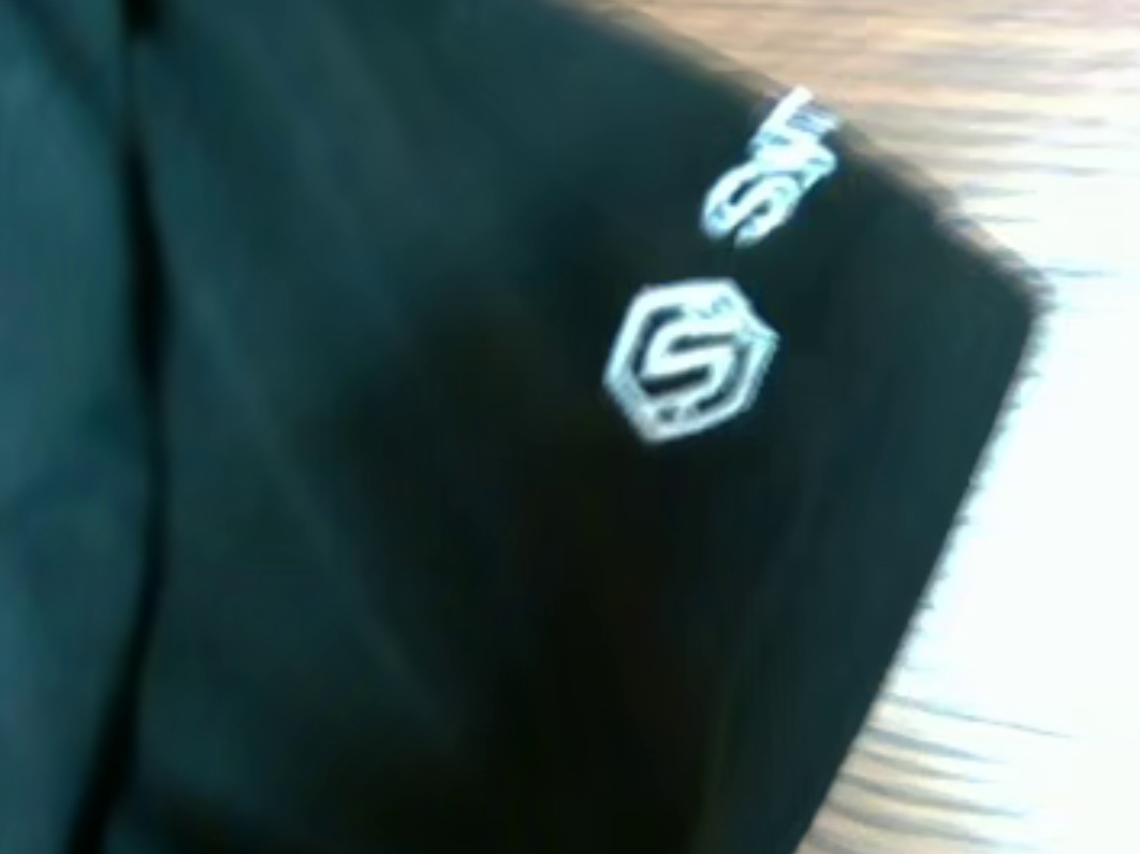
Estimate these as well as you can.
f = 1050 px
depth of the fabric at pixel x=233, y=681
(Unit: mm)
166 millimeters

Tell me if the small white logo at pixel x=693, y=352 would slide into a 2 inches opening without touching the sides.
yes

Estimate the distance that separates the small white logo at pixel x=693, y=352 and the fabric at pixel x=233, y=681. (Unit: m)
0.090 meters

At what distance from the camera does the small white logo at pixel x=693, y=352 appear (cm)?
14.8 centimeters

